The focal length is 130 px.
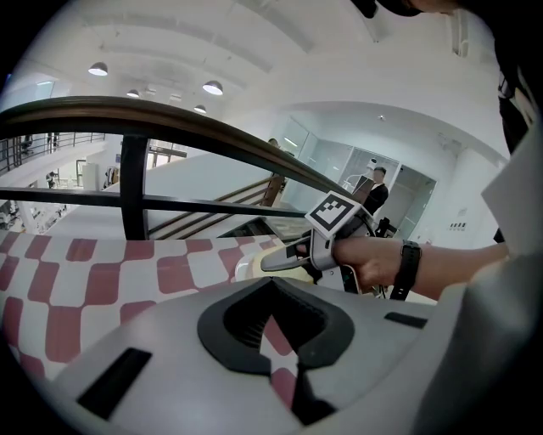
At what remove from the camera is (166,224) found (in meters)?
1.632

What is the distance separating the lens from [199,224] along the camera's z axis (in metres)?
1.928

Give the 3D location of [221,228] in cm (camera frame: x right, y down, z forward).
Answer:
(-86.9, 21.3, 216.1)

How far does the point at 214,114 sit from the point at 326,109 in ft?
19.092

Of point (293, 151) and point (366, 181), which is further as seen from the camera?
point (293, 151)

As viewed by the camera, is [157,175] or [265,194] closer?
[157,175]

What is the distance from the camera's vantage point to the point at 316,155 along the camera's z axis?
3.790 m

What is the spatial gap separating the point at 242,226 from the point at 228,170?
104.1 centimetres

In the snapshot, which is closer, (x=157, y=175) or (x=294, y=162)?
(x=294, y=162)

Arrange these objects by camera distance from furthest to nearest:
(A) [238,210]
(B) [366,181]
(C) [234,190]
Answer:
(C) [234,190] → (B) [366,181] → (A) [238,210]

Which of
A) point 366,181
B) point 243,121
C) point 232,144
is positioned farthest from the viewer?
point 243,121

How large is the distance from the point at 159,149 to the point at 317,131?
8.080m

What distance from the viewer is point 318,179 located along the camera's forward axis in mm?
574

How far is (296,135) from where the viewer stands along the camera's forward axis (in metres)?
3.377

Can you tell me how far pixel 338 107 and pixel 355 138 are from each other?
6.012ft

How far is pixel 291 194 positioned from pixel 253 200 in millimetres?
2368

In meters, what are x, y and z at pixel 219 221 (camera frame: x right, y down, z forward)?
(-0.876, 0.089, 2.067)

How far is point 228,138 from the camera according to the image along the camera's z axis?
0.279 meters

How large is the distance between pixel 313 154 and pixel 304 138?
0.599 meters

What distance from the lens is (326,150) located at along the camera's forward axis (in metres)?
3.521

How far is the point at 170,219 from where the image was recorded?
1646 millimetres

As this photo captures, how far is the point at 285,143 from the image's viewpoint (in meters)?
3.372

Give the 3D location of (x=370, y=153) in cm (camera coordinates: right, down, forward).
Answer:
(252.8, -160.2, 259.5)
